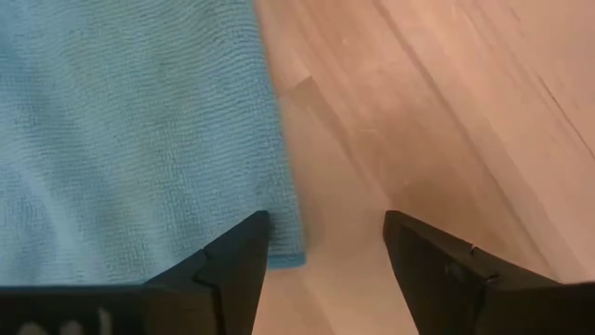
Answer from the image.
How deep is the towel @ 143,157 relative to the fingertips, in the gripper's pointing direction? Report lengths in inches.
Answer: 0.8 in
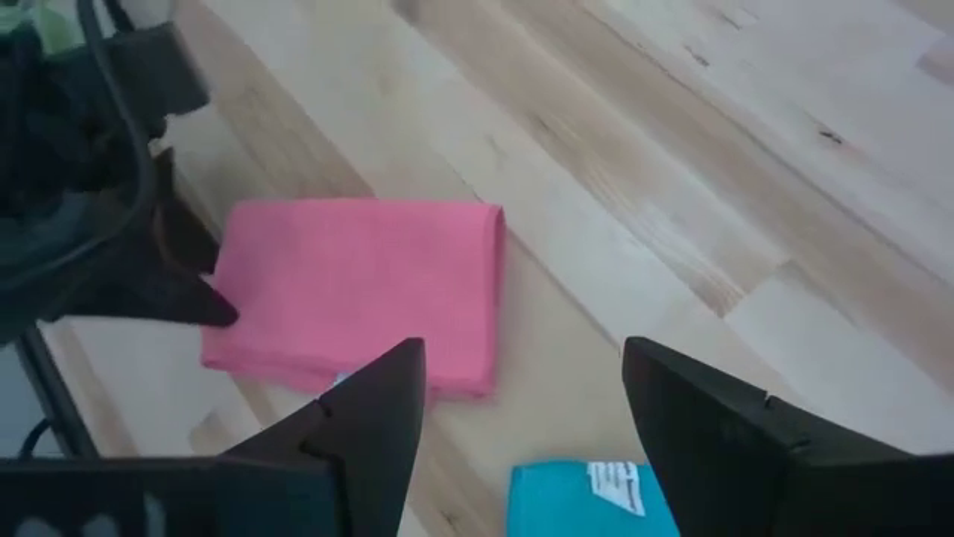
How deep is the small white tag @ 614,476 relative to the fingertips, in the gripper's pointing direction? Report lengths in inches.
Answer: 3.0 in
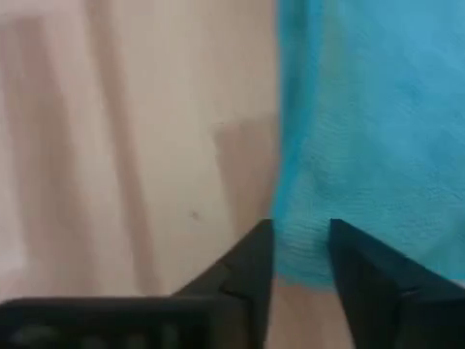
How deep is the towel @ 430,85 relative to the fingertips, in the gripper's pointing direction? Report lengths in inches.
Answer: 1.4 in
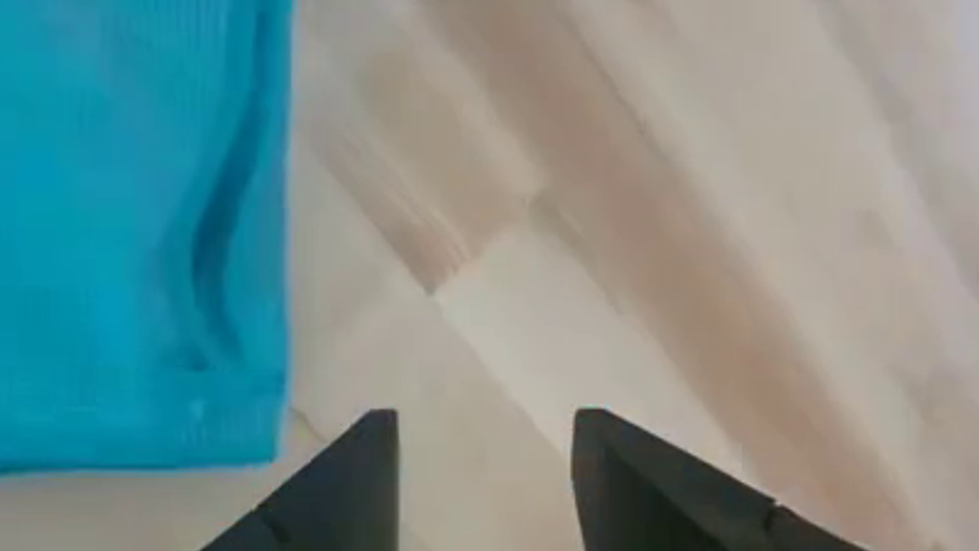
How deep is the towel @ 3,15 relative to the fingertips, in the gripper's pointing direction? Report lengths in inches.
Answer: 2.9 in
